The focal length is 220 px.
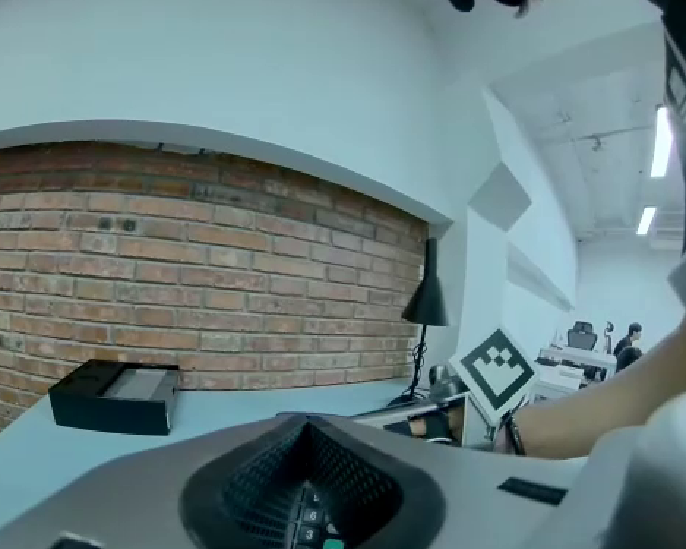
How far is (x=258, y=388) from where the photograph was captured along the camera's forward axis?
1.832ft

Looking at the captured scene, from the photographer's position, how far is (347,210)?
75.6 cm

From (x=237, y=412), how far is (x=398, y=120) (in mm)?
1047

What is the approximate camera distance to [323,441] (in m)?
0.08

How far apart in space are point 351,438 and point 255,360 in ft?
1.90

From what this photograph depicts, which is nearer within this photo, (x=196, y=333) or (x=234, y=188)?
(x=196, y=333)

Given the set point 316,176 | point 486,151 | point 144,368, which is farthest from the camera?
point 486,151

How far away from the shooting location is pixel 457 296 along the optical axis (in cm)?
81.0

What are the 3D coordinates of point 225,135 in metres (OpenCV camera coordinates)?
(-0.261, -0.340, 0.443)

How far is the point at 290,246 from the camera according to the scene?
643 millimetres

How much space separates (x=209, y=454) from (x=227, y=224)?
597 mm

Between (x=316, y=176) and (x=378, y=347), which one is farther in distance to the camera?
(x=378, y=347)

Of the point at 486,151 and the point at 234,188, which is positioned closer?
the point at 234,188

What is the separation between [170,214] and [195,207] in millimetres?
69

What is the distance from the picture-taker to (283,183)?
63.9cm

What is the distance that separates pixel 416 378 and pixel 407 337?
27.8 cm

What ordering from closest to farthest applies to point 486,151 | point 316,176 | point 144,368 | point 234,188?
point 144,368 → point 234,188 → point 316,176 → point 486,151

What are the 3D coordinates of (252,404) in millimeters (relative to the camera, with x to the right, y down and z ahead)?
(-227, 333, 470)

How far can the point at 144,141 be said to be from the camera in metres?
0.41

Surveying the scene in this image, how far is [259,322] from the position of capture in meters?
0.58

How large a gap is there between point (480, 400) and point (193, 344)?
608 millimetres

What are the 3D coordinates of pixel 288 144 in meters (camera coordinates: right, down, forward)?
(-0.125, -0.330, 0.512)

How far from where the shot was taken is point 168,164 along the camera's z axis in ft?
1.53
